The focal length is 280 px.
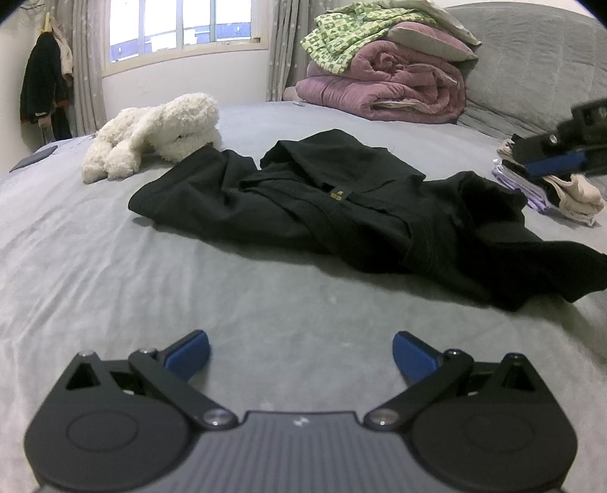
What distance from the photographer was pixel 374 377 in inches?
4.91

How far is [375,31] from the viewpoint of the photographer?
2.262 feet

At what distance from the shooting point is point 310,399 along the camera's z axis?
0.116 metres

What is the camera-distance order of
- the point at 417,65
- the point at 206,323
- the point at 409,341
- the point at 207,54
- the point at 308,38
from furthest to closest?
the point at 207,54 > the point at 308,38 > the point at 417,65 > the point at 206,323 > the point at 409,341

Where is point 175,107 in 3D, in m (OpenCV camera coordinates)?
(-0.192, -0.241, 0.350)

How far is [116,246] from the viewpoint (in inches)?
8.08

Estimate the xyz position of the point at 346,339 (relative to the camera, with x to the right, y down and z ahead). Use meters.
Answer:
(0.024, 0.039, 0.144)

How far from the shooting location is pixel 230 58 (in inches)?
69.28

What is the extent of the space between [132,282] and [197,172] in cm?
13.3

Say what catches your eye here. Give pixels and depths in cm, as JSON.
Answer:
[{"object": "white plush toy", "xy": [159, 133], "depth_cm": 35.6}, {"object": "crumpled black garment", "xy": [342, 212], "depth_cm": 17.8}, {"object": "green blanket", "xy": [349, 33], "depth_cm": 77.8}, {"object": "grey bed", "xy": [152, 288], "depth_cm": 16.7}]

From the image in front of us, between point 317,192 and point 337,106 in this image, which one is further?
point 337,106

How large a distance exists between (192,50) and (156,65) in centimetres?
31.2

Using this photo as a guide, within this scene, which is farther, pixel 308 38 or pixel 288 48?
pixel 288 48

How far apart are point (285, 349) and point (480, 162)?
1.849 feet

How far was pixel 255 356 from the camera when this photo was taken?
0.440 ft

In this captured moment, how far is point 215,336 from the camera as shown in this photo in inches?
5.61

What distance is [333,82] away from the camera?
89.1 cm

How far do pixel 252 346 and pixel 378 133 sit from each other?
24.14 inches
